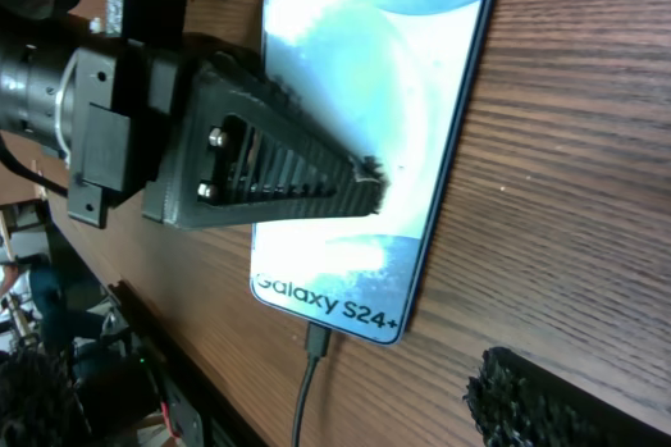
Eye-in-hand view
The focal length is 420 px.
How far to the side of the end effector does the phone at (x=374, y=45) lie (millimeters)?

Right by 35 mm.

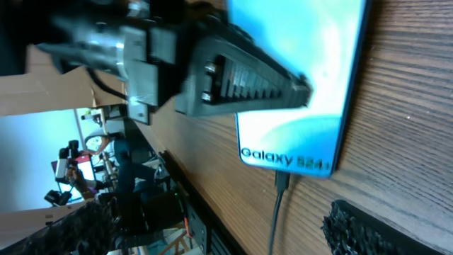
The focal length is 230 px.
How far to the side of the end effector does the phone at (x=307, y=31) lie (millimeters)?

Right by 47 mm.

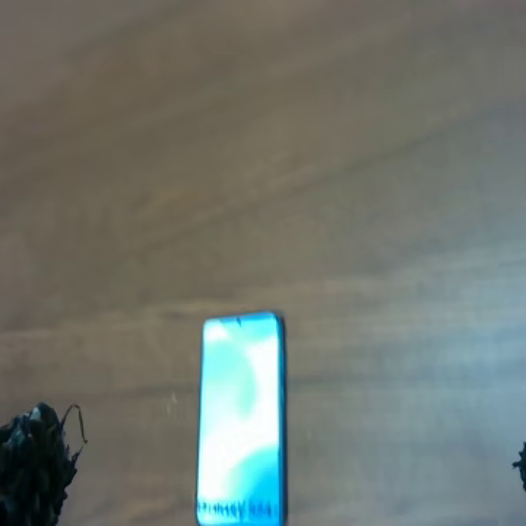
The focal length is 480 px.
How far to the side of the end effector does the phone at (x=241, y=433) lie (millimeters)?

Left by 52 mm.

